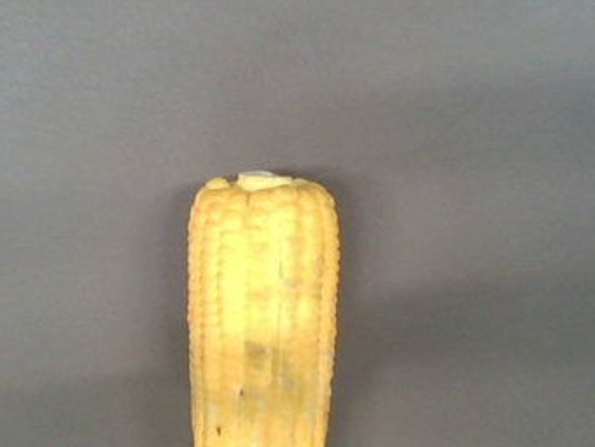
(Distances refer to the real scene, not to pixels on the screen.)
The direct distance between the point at (121, 214) and the point at (196, 391) works out to 7.3 centimeters.
The distance between the camera and the point at (121, 214) comes out to 25.5 centimeters.
From where the picture was taken, the point at (137, 207) is about 25.5 centimeters away.
From where the picture was taken, the point at (559, 437) is about 28.1 centimeters away.
Comparing the point at (196, 391) and the point at (552, 305), the smaller distance from the camera belongs to the point at (196, 391).
The distance from the camera to the point at (363, 44) is 24.6 centimeters.
